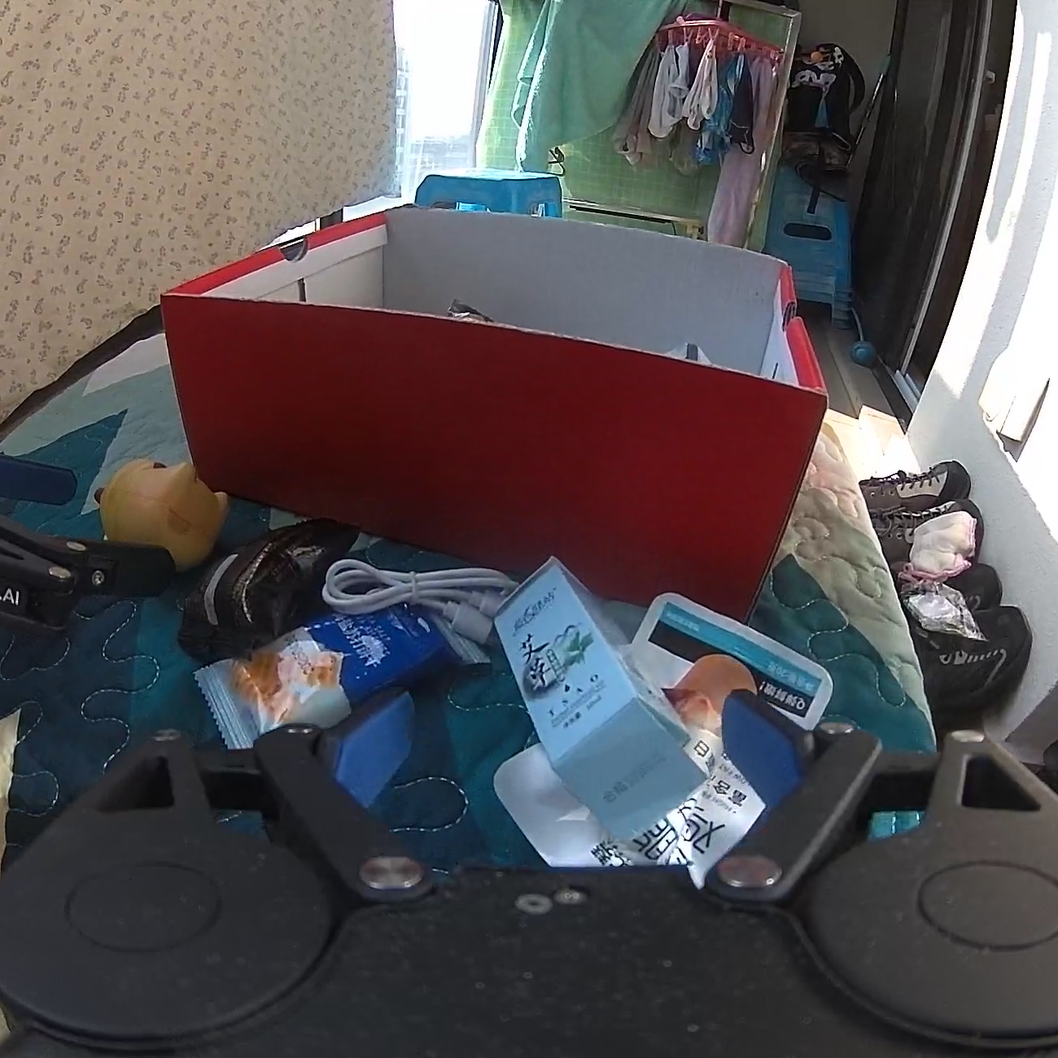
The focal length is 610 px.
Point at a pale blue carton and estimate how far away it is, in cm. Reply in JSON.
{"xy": [614, 740], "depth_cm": 15.0}
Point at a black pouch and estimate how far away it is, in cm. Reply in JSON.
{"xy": [261, 589], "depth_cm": 19.0}
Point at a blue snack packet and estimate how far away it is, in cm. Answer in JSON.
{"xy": [334, 662], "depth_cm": 19.1}
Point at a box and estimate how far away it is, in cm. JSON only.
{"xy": [330, 387], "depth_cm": 21.4}
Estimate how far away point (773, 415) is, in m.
0.179
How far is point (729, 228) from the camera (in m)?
1.612
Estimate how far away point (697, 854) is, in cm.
16.4
